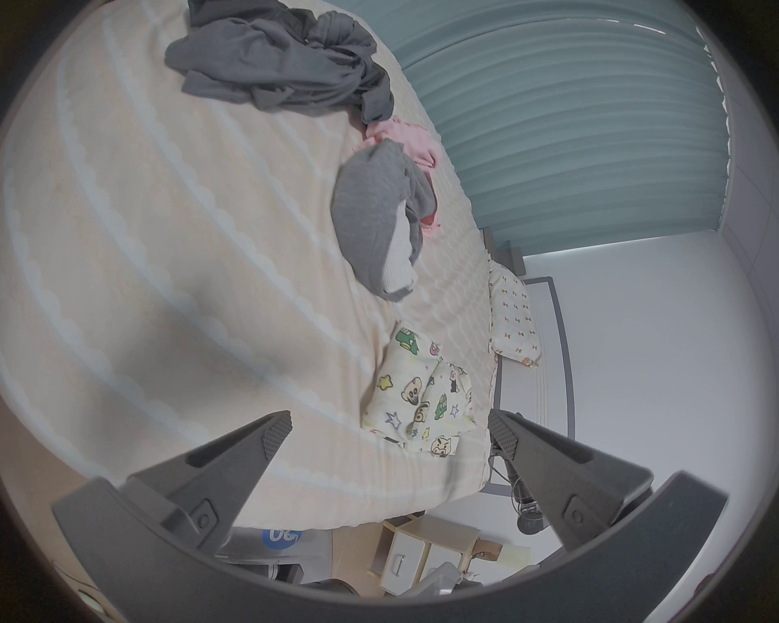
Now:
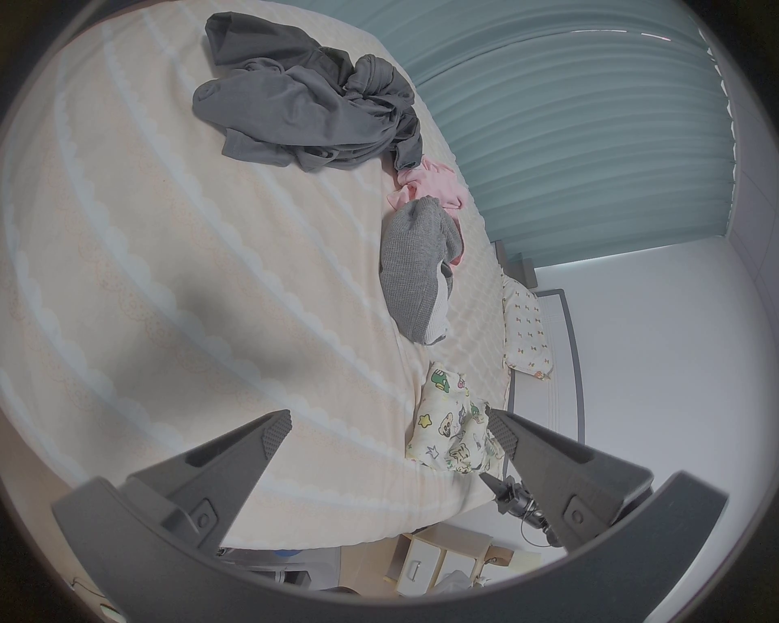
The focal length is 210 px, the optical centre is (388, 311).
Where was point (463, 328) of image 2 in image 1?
[440, 297]
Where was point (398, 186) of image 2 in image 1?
[365, 138]
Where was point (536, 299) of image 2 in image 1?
[524, 286]
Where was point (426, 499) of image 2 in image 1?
[394, 484]
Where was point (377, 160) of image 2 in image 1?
[344, 113]
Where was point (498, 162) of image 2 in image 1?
[485, 145]
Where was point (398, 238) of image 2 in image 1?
[353, 171]
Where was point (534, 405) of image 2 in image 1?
[523, 394]
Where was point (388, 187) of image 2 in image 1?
[355, 139]
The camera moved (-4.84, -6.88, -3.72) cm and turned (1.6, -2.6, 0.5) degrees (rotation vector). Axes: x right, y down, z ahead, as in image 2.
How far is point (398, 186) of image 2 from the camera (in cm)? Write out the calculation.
Match in image 1: (365, 138)
Lens distortion: too large to triangulate
Depth by eye ~ 37.8 cm
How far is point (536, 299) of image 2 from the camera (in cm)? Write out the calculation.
Match in image 1: (524, 286)
Lens distortion: too large to triangulate
Depth by eye ~ 137.1 cm
